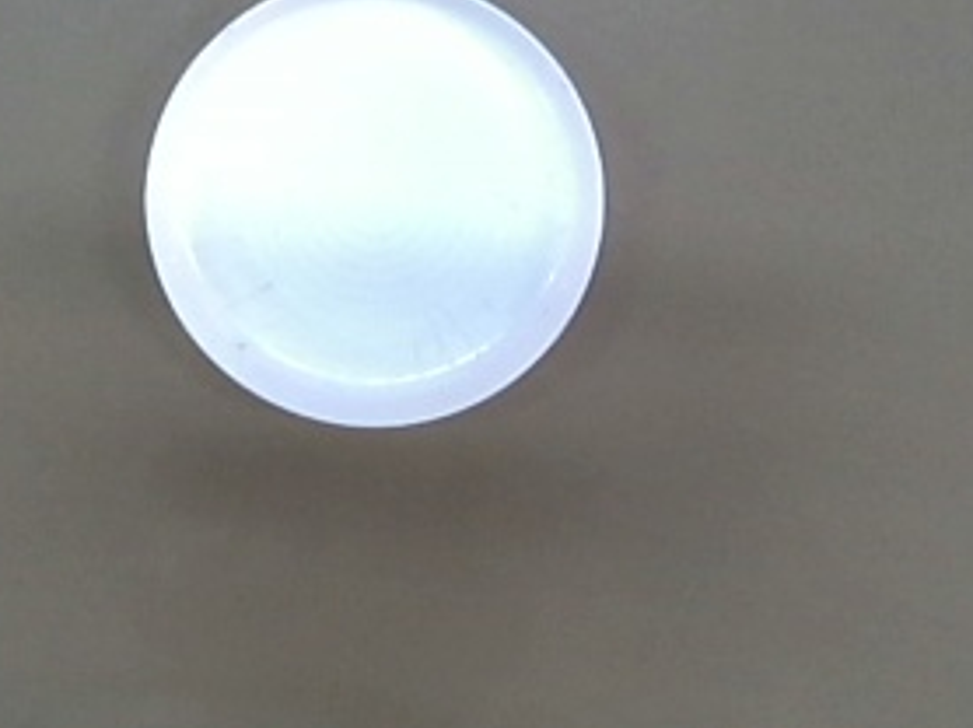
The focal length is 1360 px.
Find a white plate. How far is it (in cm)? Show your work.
Pixel: (376, 180)
Opposite edges: (148, 199), (600, 199)
Size in the image = 600 − 148 = 452 px
Actual size ≈ 18.4 cm
Distance from the camera = focal length × actual size ÷ size in the image = 1360 × 18.4 ÷ 452 = 55.4 cm
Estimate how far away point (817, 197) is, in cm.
56.9
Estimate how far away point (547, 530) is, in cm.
59.6
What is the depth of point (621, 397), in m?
0.585
